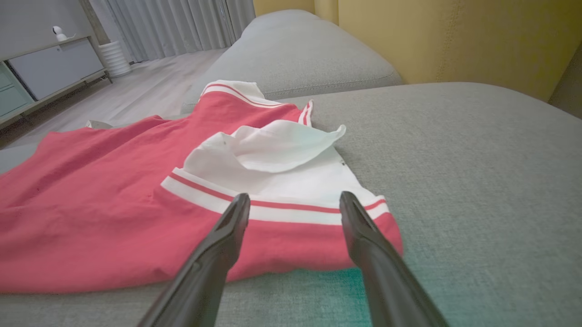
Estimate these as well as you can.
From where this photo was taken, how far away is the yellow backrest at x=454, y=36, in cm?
41.1

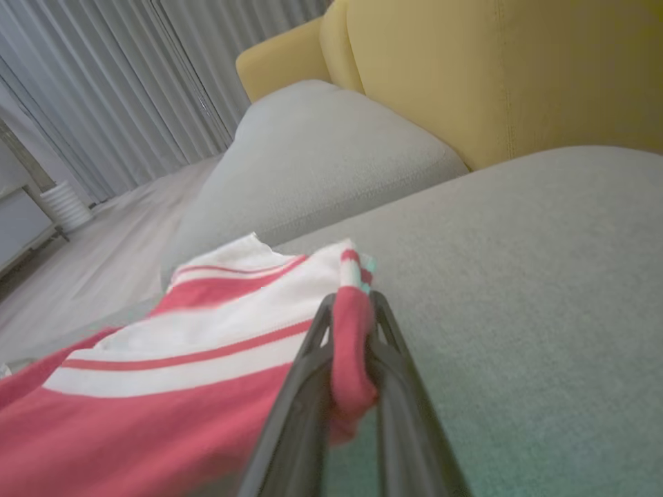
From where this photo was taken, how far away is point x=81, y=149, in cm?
344.0

